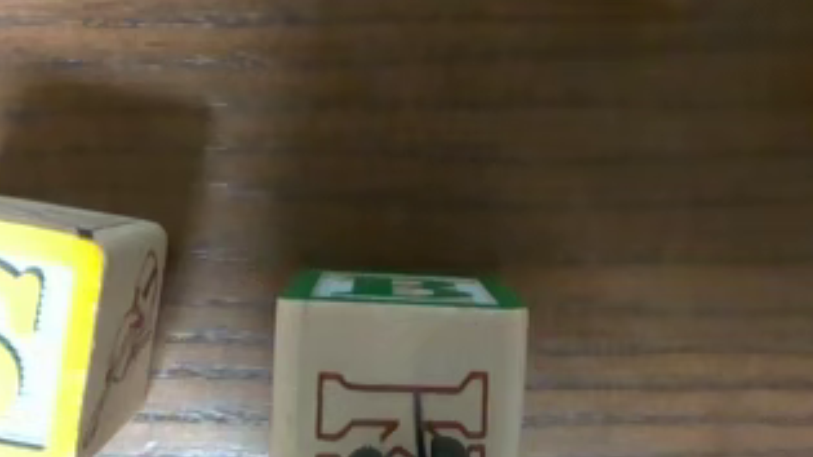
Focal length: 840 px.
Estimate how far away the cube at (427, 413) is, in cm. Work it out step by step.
True size ≈ 2.9 cm
Edge pixels: (274, 407), (519, 418)
Size in pixels = √((519 − 274)² + (418 − 407)²) = 245 px
Depth = focal length × true size ÷ size in pixels = 840 × 2.9 ÷ 245 = 9.9 cm
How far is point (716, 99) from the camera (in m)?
0.127
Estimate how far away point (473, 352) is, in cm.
9.8
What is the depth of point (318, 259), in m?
0.128
